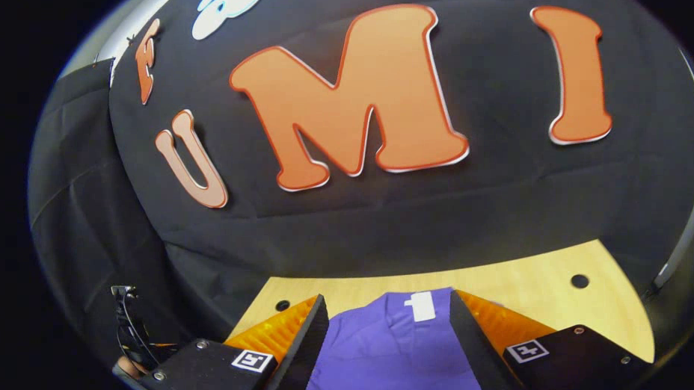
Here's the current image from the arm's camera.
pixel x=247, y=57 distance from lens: 32.4 cm
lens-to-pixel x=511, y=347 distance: 5.8 cm
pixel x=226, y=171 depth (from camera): 49.1 cm
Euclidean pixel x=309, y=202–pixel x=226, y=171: 20.8 cm
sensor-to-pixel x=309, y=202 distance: 49.0 cm
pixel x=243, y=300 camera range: 81.1 cm
